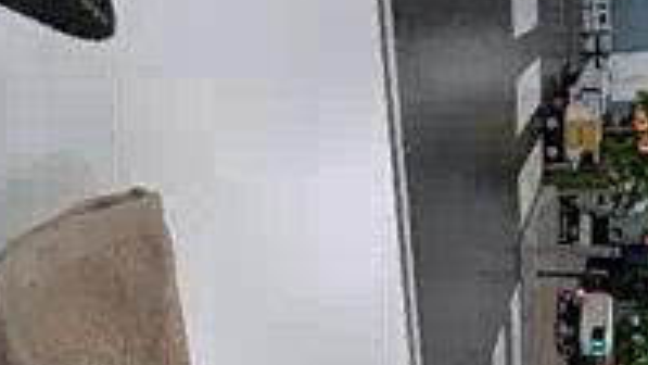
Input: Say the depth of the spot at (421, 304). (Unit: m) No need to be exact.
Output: Maybe 3.69m.
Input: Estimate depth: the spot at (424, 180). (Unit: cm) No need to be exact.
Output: About 378cm from the camera.
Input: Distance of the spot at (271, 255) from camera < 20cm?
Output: Nope
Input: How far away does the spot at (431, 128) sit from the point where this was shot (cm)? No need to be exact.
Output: 388cm, roughly.
